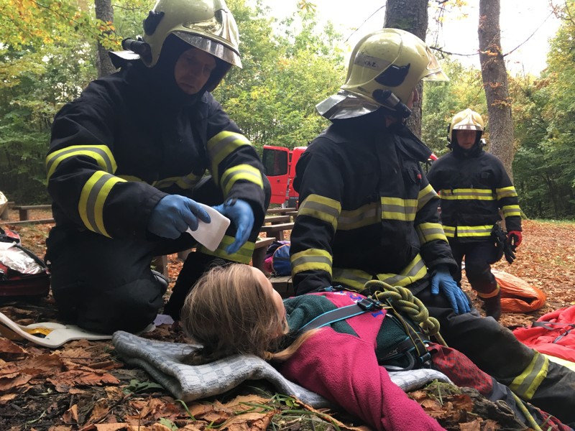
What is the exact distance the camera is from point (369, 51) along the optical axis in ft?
9.03

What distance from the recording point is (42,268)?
2.91m

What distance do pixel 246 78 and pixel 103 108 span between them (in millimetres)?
24194

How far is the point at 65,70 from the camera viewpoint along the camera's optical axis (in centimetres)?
2019

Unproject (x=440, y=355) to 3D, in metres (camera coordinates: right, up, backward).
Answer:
(0.70, -0.64, -2.08)

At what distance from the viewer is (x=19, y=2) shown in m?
6.05

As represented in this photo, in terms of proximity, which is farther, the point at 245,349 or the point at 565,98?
the point at 565,98

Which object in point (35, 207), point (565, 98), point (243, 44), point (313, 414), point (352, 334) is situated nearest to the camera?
point (313, 414)

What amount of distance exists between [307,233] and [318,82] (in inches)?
1079

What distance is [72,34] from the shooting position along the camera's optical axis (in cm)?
1001

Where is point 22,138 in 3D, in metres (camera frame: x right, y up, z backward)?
(-10.99, 3.21, -18.98)

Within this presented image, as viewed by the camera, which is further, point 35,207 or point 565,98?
point 565,98

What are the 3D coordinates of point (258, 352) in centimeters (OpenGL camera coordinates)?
(-11, -52, -175)

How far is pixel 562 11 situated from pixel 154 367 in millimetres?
10143

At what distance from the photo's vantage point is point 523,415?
6.10 feet

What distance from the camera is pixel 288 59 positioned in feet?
93.4

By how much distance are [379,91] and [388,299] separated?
126cm

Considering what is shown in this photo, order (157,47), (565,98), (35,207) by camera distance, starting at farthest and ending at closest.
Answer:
(565,98) → (35,207) → (157,47)

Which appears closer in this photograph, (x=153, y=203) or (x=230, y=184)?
(x=153, y=203)

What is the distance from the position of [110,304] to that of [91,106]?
103 centimetres

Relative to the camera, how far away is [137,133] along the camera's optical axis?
8.49 ft

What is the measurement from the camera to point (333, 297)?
1.98m

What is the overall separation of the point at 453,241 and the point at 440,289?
2.21 metres
